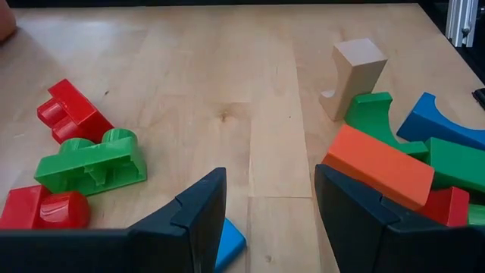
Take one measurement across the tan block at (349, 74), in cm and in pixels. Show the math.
Actual size ≈ 6.9 cm
Opposite edges: (329, 116), (368, 38)
Size in the image = √((368 - 329)² + (116 - 38)²) = 87 px
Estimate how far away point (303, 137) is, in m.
0.211
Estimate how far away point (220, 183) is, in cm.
9.0
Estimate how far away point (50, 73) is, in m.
0.279
